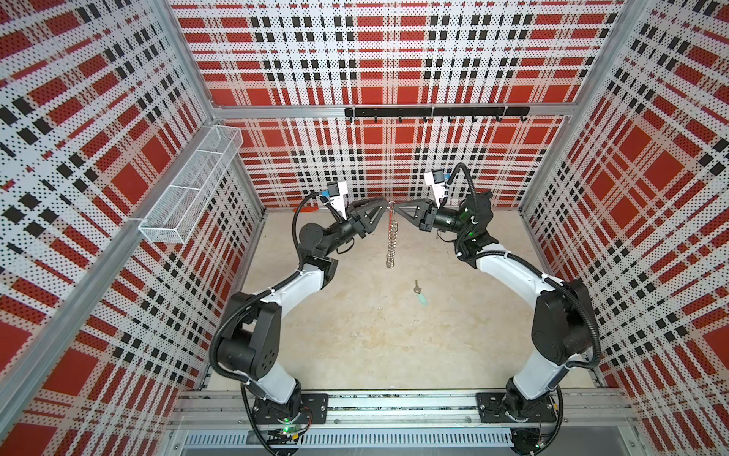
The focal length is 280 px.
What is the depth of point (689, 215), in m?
0.605
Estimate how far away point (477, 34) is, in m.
0.773
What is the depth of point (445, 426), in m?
0.730
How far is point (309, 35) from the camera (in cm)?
77.3
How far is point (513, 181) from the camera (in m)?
1.190
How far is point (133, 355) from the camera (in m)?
0.637
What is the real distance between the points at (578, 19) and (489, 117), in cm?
31.6
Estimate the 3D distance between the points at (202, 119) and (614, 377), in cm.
148.5
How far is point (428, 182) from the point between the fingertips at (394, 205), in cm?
10.3
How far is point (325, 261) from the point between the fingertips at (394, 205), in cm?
22.2
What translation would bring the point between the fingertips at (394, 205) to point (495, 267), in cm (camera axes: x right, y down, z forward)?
21.3, 14.5, -10.7
